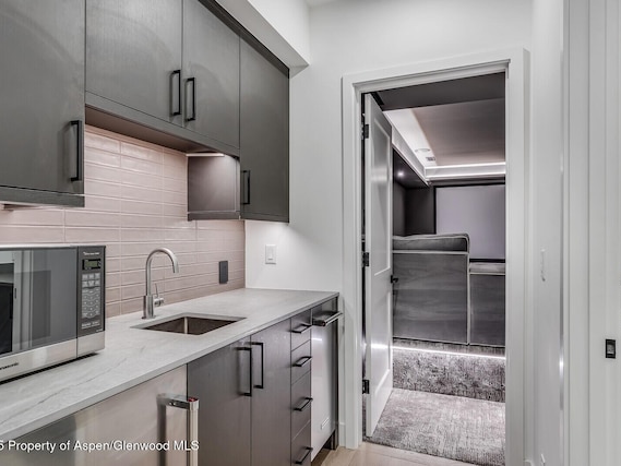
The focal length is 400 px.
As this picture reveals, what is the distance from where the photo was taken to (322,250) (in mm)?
2404

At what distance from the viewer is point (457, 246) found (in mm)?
3791

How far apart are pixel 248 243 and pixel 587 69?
6.34 feet

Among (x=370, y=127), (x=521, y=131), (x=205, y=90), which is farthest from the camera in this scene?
(x=370, y=127)

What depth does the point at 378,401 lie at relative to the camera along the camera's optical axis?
8.60ft

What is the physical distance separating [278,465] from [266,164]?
1449 millimetres

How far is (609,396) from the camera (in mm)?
1182

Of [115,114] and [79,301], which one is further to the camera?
[115,114]

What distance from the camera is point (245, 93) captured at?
2.00 metres

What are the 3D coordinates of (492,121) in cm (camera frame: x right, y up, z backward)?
(199, 122, -438)

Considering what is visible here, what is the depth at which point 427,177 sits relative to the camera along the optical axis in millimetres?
7754

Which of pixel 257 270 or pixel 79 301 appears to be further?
pixel 257 270

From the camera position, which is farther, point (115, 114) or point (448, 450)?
point (448, 450)

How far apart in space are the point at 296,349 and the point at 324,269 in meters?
0.68

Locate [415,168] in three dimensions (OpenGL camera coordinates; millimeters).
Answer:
(1643, 1010, -6298)

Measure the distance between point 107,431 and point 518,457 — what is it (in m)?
2.01

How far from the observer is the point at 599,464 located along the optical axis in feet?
3.89

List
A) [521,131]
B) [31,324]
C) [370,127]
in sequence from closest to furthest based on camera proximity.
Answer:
[31,324]
[521,131]
[370,127]

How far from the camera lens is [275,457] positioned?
1.62m

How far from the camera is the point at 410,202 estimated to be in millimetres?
8470

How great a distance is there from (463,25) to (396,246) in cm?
224

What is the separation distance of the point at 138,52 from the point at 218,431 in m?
1.27

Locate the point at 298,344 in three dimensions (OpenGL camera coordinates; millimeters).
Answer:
(-55, -507, -1833)
